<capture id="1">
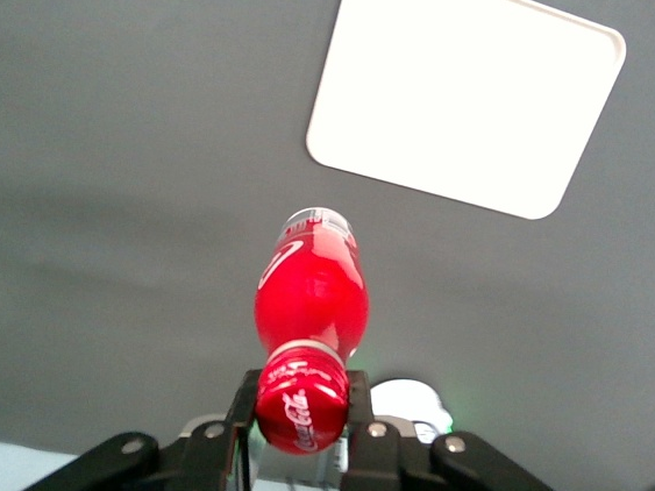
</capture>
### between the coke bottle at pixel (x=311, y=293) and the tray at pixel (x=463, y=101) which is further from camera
tray

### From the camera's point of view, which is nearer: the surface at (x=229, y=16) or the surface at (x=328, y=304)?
surface at (x=328, y=304)

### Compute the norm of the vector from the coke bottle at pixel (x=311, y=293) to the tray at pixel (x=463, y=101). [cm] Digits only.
51.3

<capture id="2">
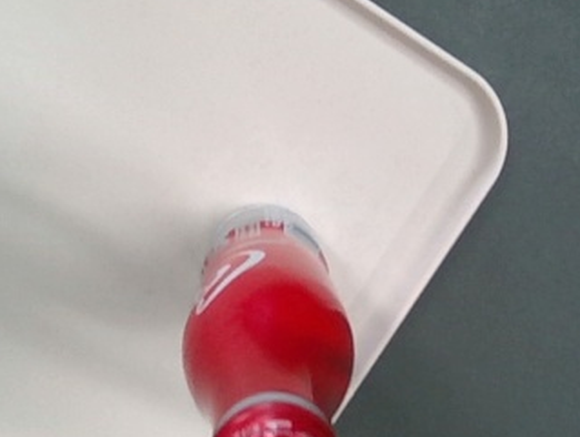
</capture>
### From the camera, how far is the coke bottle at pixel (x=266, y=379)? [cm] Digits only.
17.5

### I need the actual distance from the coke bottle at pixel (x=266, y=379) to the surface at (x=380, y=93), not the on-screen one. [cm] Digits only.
16.4

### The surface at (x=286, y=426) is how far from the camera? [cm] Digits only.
15.1

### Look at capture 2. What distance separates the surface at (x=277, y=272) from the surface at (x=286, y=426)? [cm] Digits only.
7.4

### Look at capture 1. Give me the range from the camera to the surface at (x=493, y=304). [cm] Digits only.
72.5

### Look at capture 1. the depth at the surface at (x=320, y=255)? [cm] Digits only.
18.7

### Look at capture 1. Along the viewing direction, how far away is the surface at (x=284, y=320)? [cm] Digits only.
16.9

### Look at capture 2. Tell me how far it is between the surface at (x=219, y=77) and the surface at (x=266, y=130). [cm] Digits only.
2.9

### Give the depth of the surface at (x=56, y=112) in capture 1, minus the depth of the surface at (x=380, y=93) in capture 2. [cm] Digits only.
26.4

